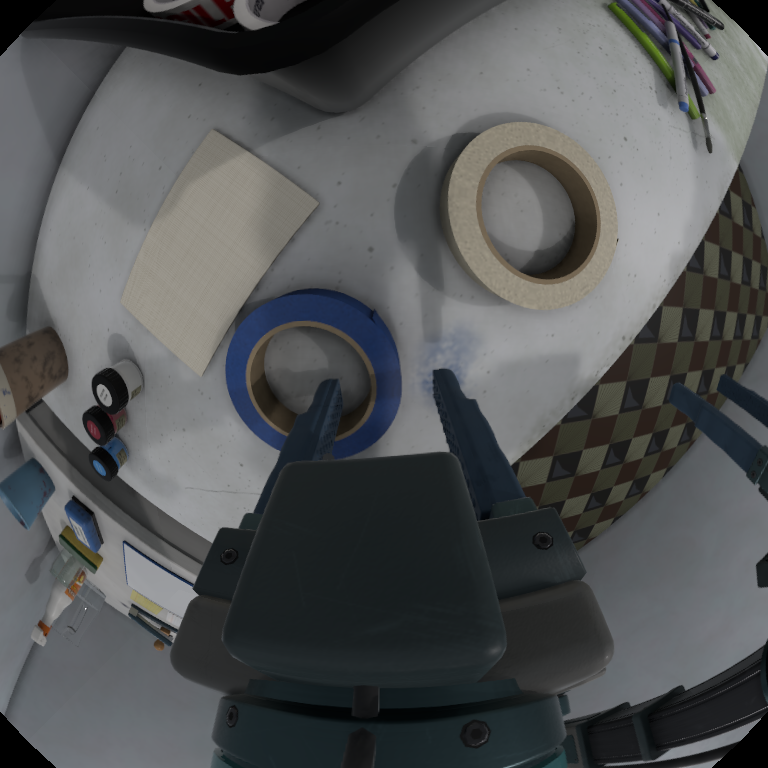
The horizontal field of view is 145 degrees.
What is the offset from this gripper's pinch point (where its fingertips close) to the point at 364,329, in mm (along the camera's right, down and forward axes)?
(-12, -32, -5)

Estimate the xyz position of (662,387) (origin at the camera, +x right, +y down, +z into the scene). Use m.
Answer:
(1.366, 0.017, 1.050)

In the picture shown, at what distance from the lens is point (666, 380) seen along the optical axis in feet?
3.391

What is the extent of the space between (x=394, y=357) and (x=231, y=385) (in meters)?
0.105

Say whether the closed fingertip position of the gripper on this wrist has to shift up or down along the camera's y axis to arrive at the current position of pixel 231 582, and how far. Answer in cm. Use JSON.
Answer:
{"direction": "down", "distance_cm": 3.9}

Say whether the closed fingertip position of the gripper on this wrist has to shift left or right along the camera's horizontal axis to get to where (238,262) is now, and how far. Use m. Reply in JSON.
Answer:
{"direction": "left", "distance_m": 0.093}

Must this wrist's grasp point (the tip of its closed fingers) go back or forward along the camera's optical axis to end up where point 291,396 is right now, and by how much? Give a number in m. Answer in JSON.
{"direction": "forward", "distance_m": 0.041}

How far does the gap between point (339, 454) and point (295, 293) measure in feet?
0.353

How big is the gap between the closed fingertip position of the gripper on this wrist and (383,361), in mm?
15

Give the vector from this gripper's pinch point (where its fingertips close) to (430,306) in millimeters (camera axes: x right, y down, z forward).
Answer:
(27, -50, 14)

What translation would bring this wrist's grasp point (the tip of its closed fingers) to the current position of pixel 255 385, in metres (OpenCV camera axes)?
(-0.085, -0.001, 0.017)

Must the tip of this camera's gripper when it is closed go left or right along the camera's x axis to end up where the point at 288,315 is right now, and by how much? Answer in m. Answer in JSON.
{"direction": "left", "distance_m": 0.054}

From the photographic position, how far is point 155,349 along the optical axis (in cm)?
19.3

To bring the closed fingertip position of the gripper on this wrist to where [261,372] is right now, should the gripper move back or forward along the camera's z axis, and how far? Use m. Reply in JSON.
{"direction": "forward", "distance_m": 0.026}

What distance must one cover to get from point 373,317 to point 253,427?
0.110 m

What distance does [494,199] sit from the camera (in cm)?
15.2

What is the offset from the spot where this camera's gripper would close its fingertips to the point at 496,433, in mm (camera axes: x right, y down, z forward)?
(85, 36, 54)

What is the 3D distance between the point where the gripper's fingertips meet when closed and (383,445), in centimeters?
7.3

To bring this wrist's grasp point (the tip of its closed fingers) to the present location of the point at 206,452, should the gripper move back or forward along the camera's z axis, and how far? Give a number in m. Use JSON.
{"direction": "forward", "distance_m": 0.066}

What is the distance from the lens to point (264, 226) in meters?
0.157
